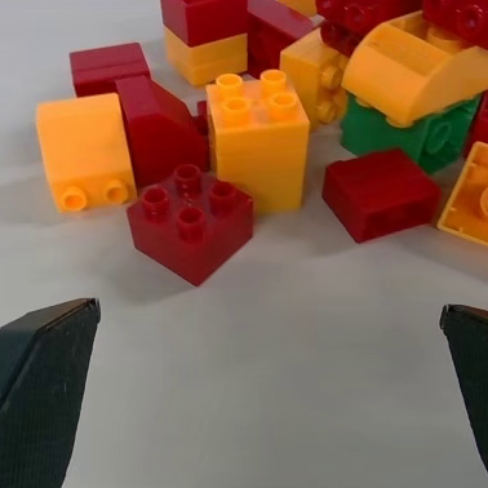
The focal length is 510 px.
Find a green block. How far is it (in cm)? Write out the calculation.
Pixel: (434, 140)
Edge pixels: (342, 136), (466, 134)
Apparent span = sqrt((466 - 342)^2 + (136 - 134)^2) = 124 px
Physical span: about 4.8 cm
Distance = focal length * physical span / apparent span = 510 * 4.8 / 124 = 19.7 cm
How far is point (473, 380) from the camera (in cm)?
9.3
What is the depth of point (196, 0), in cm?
22.5
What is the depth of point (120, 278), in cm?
17.9
